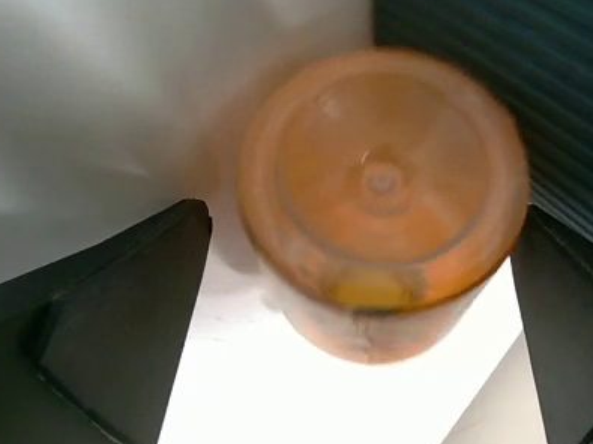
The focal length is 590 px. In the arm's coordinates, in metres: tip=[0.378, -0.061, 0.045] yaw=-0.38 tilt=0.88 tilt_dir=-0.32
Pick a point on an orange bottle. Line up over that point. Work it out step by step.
Orange bottle: pixel (383, 176)
Going straight down, the gripper lands at: (266, 150)
Offset right in the picture ~ -0.001 m
Offset up in the picture ~ 0.025 m (measured in the arm's xy plane; from this camera angle, the point appears below the landing spot)
Picture right, in the arm's axes = (cos(yaw), sin(yaw)) = (cos(-0.38), sin(-0.38)) = (0.929, -0.371)
Picture up, in the arm's axes = (-sin(yaw), cos(yaw)) = (0.371, 0.929)
Move = offset right * picture right + offset up * picture up = -0.001 * (0.929, -0.371) + 0.025 * (0.371, 0.929) = (0.008, 0.024) m
Goal = tip + move = (0.378, -0.061) + (0.008, 0.024) = (0.386, -0.037) m
Distance to move = sqrt(0.008**2 + 0.024**2) = 0.025 m
Lined up already (within 0.02 m)? 0.025 >= 0.02, so no
